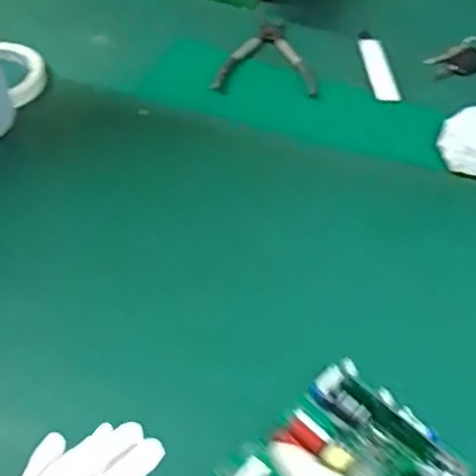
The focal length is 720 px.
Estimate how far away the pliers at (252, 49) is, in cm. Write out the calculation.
Edges: (210, 87), (318, 87)
Real span parallel to the image plane ≈ 12.1 cm
Apparent span = 318 − 210 = 108 px
Depth = focal length × real span ÷ apparent span = 720 × 12.1 ÷ 108 = 80.7 cm
